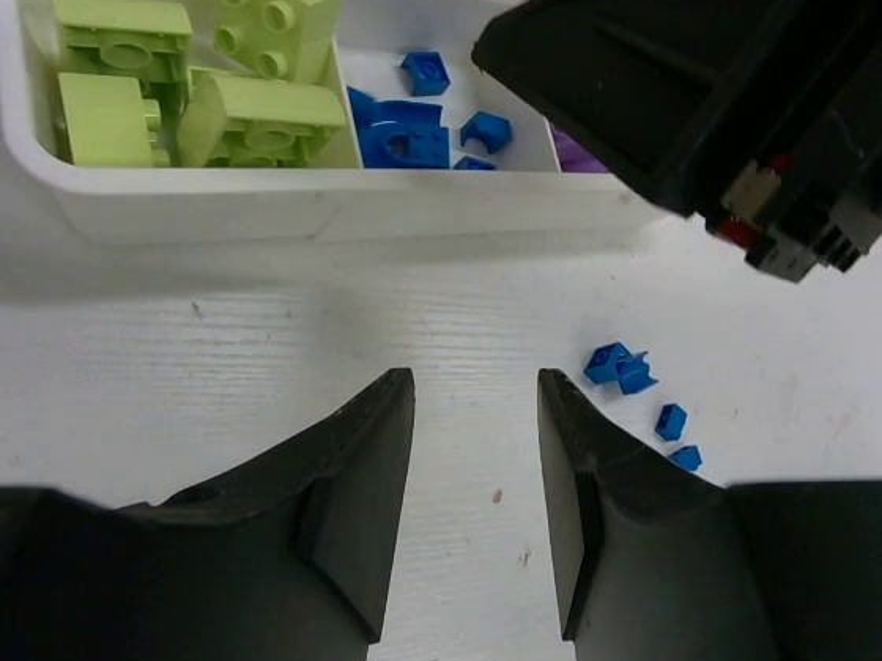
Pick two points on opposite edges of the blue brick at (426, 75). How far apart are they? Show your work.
Actual size ~ 2.0 cm
Edge pixels: (417, 51), (434, 95)
Size in pixels = sqrt((434 - 417)**2 + (95 - 51)**2) = 47 px
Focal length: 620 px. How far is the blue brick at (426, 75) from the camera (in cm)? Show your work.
Distance from the camera = focal length * actual size / size in pixels = 620 * 2.0 / 47 = 26.4 cm
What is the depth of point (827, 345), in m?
0.40
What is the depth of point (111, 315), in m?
0.19
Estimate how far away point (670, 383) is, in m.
0.31
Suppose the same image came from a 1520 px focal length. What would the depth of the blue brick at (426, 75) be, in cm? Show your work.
Distance from the camera = focal length * actual size / size in pixels = 1520 * 2.0 / 47 = 64.7 cm
